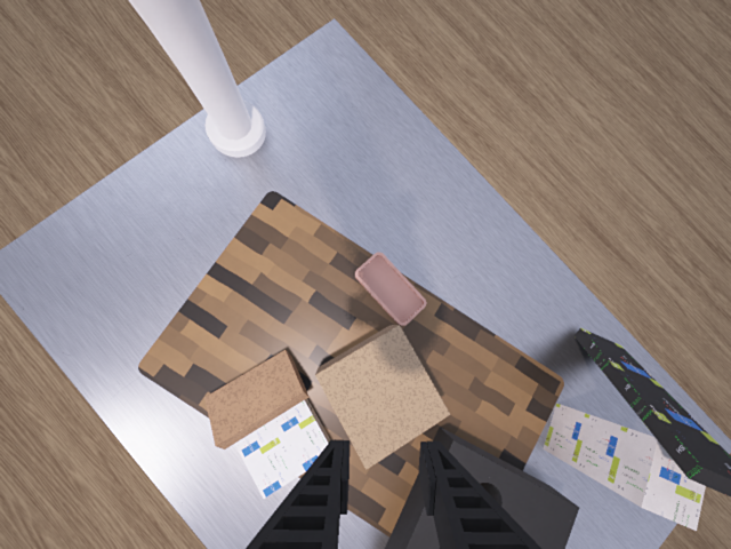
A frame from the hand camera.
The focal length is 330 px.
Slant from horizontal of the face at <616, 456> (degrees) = 90 degrees
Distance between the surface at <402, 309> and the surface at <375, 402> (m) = 0.152 m
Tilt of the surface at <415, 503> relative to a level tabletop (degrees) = 90 degrees
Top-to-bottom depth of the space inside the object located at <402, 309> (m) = 0.008 m
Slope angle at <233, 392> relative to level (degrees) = 33 degrees
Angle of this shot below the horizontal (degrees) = 80 degrees
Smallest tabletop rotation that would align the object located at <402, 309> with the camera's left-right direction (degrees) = 47 degrees
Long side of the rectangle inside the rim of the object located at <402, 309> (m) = 0.106 m
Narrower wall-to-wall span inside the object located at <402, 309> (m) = 0.048 m
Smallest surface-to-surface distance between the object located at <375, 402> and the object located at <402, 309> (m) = 0.010 m
